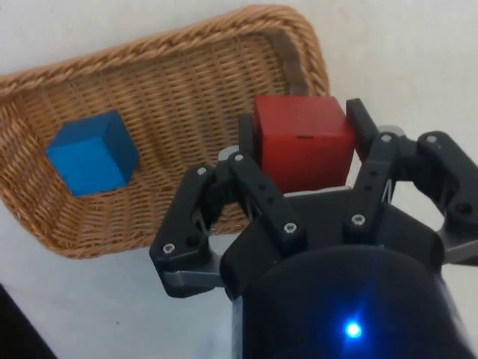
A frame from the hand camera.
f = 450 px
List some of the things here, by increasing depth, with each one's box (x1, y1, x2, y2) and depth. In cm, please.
1. blue cube: [46, 111, 139, 197]; 36.4 cm
2. brown wicker basket: [0, 6, 329, 258]; 39.0 cm

